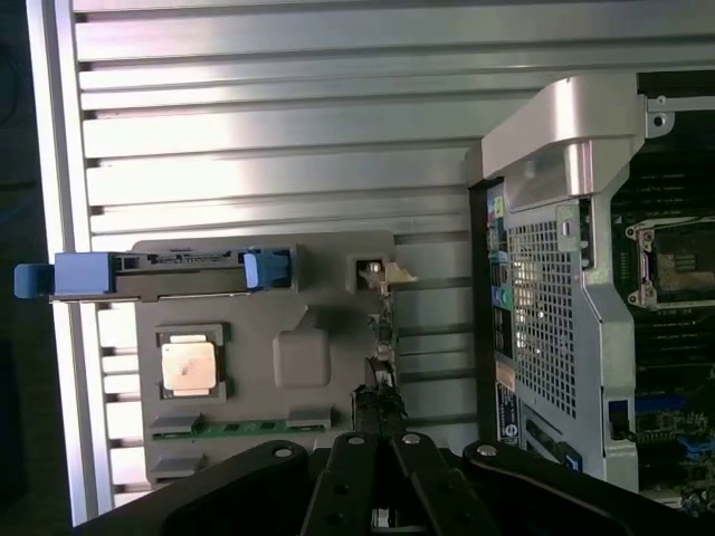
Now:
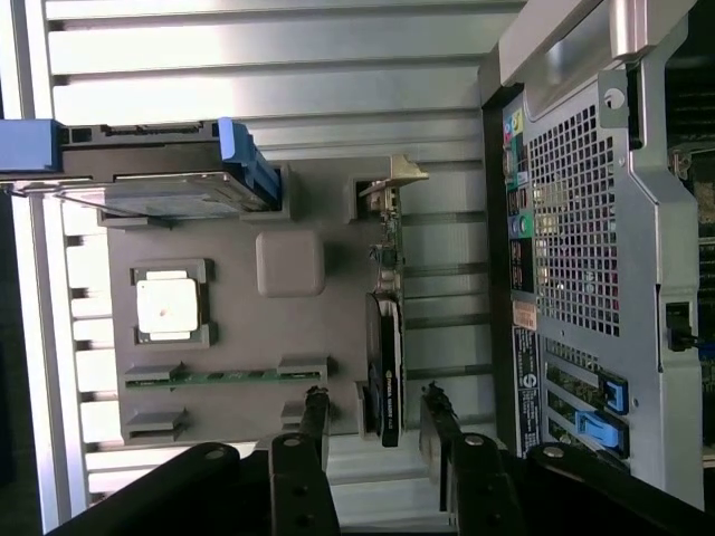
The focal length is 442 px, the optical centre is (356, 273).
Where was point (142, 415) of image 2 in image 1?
[166, 461]
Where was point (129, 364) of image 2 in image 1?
[154, 416]
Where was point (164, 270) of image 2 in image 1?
[186, 335]
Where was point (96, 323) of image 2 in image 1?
[124, 378]
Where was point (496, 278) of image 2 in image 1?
[481, 340]
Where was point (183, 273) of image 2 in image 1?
[203, 336]
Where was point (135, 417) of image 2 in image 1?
[160, 462]
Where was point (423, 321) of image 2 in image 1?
[418, 374]
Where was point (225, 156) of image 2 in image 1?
[250, 285]
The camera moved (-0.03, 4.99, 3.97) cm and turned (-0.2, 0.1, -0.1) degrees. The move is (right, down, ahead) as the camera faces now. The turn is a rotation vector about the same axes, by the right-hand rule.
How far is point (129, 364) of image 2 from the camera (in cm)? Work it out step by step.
Same point in image 1: (154, 416)
Lens distortion: small
With the camera's turn undone = (154, 416) rotated by (0.2, -0.1, 0.1) degrees = (153, 414)
Shift in y = 414 - 364 = 50 px
Pixels from centre = 414 - 273 = 141 px
Depth = (focal length · move down - pixels from centre · move ahead) / shift = (442 · 4.99 - 141 · 3.97) / 50 = (2205.58 - 559.77) / 50 = 1645.81 / 50 = 32.9 cm
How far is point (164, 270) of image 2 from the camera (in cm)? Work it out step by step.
Same point in image 1: (186, 335)
Lens distortion: small
With the camera's turn undone = (186, 335) rotated by (0.2, -0.1, 0.1) degrees = (185, 333)
Shift in y = 333 - 270 = 63 px
Pixels from centre = 333 - 273 = 60 px
Depth = (focal length · move down - pixels from centre · move ahead) / shift = (442 · 4.99 - 60 · 3.97) / 63 = (2205.58 - 238.2) / 63 = 1967.38 / 63 = 31.2 cm
